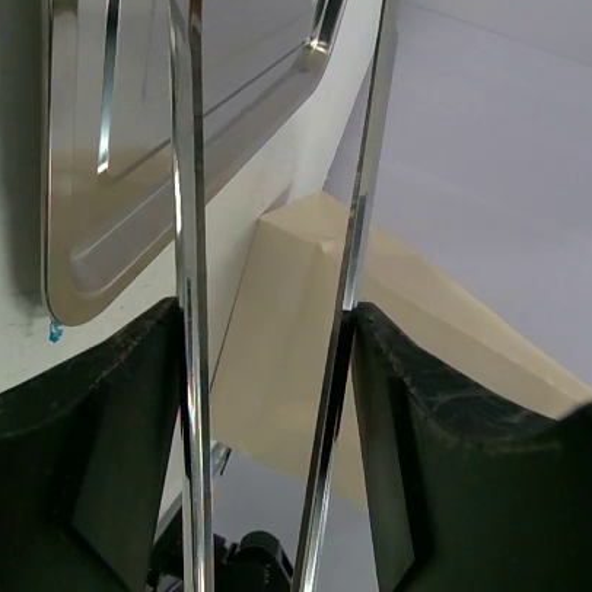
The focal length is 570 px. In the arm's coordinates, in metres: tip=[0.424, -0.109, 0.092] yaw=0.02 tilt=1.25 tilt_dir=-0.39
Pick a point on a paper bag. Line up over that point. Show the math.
Paper bag: at (267, 379)
Where the gripper would land: (34, 227)
Gap right in the picture ~ 0.003 m
Gap up in the picture ~ -0.403 m
Picture right, in the arm's axes = (cos(yaw), sin(yaw)) = (cos(0.02), sin(0.02)) = (1.000, 0.020)
Picture up, in the arm's axes = (-sin(yaw), cos(yaw)) = (-0.020, 1.000)
Move = gap right * picture right + gap up * picture up = 0.003 * (1.000, 0.020) + (-0.403) * (-0.020, 1.000) = (0.011, -0.403) m
New position = tip + move = (0.424, -0.109) + (0.011, -0.403) = (0.435, -0.512) m
Length of the move = sqrt(0.011**2 + (-0.403)**2) = 0.403 m
Lined up to begin with (within 0.02 m)? 0.403 >= 0.02, so no
